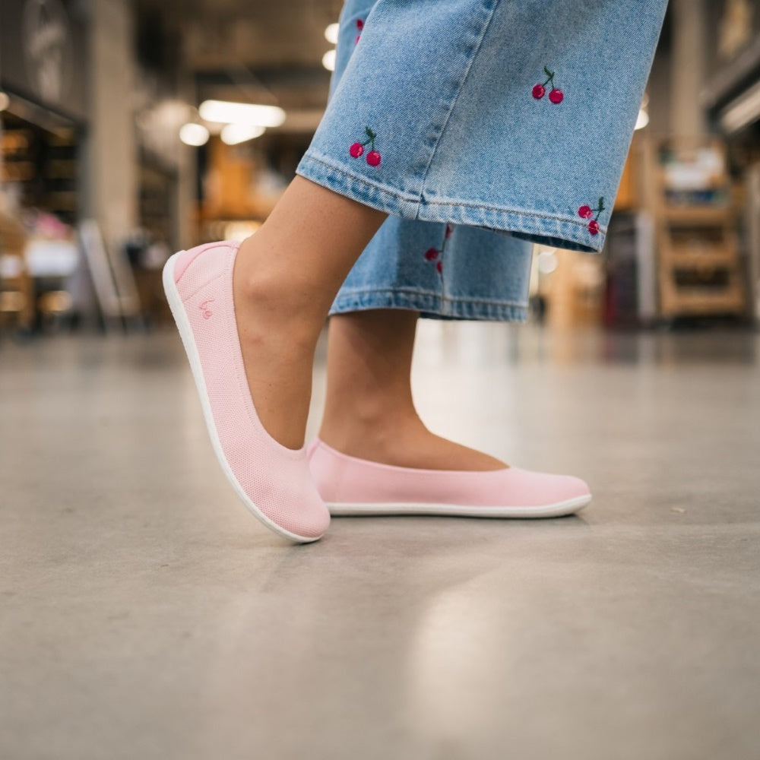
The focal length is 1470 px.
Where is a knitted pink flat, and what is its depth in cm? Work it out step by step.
Pixel: (232, 400)
Endpoints: (179, 251), (296, 541)
Size in pixels = √((296 − 179)² + (541 − 251)²) = 313 px
Actual size ≈ 23.6 cm
Distance = focal length × actual size / size in pixels = 1470 × 23.6 / 313 = 110.8 cm
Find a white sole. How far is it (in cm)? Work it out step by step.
Pixel: (207, 406)
Endpoints: (164, 264), (292, 540)
Size in pixels = √((292 − 164)² + (540 − 264)²) = 304 px
Actual size ≈ 23.4 cm
Distance = focal length × actual size / size in pixels = 1470 × 23.4 / 304 = 113.2 cm
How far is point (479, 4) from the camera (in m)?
1.063
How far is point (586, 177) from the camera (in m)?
1.113
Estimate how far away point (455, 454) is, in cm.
125.7
